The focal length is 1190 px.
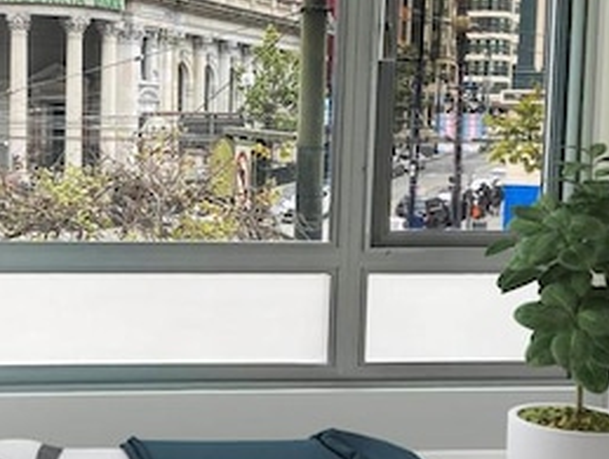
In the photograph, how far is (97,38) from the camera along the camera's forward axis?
4116mm

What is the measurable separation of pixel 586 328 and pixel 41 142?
1879 mm

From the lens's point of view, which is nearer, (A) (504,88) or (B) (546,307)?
(B) (546,307)

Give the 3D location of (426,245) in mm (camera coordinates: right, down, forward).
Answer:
(441, 60, 4457)

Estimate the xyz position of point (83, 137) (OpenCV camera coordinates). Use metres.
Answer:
(-0.77, -0.32, 4.09)

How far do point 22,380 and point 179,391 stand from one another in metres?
0.55

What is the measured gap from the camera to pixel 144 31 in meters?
4.17

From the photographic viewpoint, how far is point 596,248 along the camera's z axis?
3741 millimetres

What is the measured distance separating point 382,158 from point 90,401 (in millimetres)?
1365

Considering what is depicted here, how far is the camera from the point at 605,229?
12.3 feet

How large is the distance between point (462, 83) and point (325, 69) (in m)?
0.52

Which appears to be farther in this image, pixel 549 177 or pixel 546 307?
pixel 549 177

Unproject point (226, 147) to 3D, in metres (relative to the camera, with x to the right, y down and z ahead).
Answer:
(-0.28, -0.30, 4.25)

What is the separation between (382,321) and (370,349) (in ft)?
0.37

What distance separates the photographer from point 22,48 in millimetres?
3996

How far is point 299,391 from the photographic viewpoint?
4.22 metres

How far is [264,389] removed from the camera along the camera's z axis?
422 cm

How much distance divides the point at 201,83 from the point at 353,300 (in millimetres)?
958

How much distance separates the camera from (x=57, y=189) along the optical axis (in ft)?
13.4

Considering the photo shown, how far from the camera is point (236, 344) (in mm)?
4285
